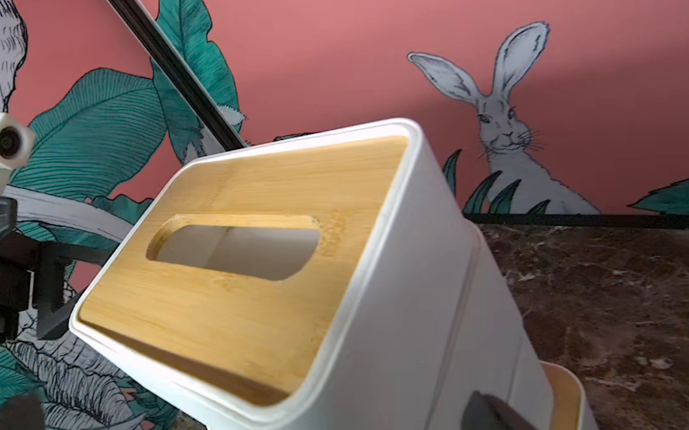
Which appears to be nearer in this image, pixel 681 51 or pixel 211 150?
pixel 681 51

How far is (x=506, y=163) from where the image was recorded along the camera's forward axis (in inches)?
26.94

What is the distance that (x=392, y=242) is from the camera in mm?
147

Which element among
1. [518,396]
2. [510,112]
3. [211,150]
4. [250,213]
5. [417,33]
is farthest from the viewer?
[211,150]

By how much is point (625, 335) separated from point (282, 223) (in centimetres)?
52.1

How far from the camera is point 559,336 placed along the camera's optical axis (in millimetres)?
595

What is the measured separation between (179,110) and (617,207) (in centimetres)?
73.7

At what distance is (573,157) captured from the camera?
0.637 meters

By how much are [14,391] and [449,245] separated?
741 mm

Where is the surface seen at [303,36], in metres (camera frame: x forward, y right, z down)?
(0.650, -0.067, -0.263)

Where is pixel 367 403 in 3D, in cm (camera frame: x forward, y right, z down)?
(13.6, 0.5, 5.2)

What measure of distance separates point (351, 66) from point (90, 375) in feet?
2.178

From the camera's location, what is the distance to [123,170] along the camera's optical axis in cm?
72.3

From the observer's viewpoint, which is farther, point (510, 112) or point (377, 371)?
point (510, 112)

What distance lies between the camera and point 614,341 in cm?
57.0

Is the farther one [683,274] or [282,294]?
[683,274]

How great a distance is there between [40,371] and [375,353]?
2.390 feet

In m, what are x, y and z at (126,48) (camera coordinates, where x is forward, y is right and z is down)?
(0.718, -0.417, -0.297)

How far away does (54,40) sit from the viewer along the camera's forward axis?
0.611 metres

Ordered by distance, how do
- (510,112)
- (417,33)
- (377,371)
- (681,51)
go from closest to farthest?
(377,371), (681,51), (417,33), (510,112)

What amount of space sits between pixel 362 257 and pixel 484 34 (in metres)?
0.493

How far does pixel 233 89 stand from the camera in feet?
2.627

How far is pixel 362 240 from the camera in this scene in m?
0.153
